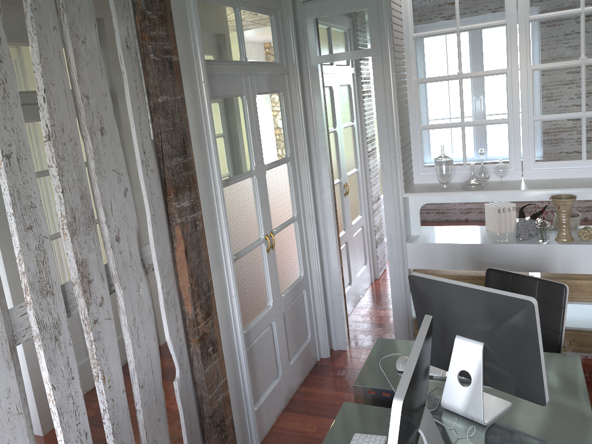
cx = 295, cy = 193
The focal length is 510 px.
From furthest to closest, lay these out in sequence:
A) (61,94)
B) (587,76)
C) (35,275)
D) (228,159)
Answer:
(587,76), (228,159), (61,94), (35,275)

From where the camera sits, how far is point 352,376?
3.53 meters

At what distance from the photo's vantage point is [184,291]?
231cm

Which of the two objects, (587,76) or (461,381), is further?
(587,76)

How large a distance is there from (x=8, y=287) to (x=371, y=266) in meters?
3.25

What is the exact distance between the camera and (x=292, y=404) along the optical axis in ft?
10.8

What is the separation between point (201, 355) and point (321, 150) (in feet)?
5.77

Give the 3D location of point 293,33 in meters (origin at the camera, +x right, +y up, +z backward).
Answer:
(-0.01, 1.06, -3.40)

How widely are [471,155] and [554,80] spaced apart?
697 mm

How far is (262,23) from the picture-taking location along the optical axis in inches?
124

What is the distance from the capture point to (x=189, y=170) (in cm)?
232

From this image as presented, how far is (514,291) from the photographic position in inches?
103

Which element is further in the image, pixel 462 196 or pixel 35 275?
pixel 462 196

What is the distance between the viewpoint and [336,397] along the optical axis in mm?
3313

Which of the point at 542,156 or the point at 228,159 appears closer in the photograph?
the point at 228,159

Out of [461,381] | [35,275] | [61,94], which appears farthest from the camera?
[461,381]

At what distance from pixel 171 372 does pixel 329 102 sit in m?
2.46

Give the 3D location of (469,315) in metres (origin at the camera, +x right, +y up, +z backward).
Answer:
(0.61, -0.43, -1.80)

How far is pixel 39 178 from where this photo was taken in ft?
14.4

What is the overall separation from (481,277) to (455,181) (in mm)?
694

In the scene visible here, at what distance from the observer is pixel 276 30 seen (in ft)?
10.9

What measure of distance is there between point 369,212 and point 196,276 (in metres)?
3.04

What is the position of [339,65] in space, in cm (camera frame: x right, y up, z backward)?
(38, 112, -447)
